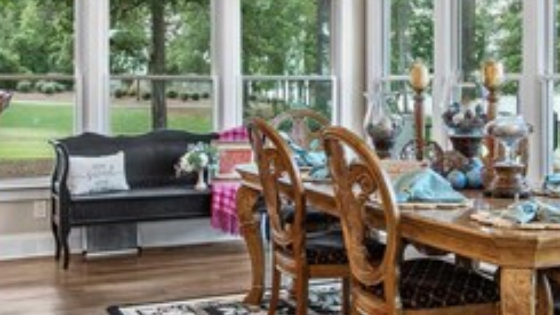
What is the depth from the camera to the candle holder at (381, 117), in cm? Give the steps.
Edges: (364, 93), (396, 147)
Actual size across the view ~ 31.1 cm
Apparent size = sqrt((396 - 364)**2 + (147 - 93)**2) = 63 px
Focal length ~ 840 px
Distance = focal length * actual size / apparent size = 840 * 31.1 / 63 = 414.7 cm
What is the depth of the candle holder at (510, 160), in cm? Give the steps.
Edges: (507, 114), (507, 197)
Actual size across the view ~ 32.4 cm
Apparent size = 197 - 114 = 83 px
Distance = focal length * actual size / apparent size = 840 * 32.4 / 83 = 327.9 cm
